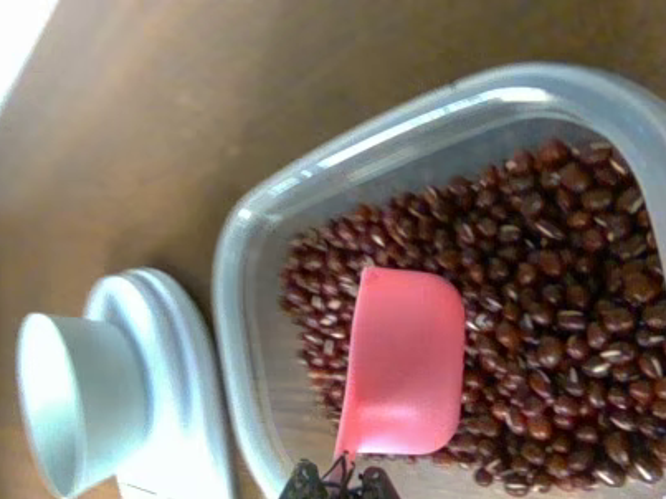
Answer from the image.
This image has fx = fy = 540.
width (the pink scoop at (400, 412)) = 2.3 centimeters.
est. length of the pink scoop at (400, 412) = 3.6 centimeters.
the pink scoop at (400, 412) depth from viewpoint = 10.3 centimeters.
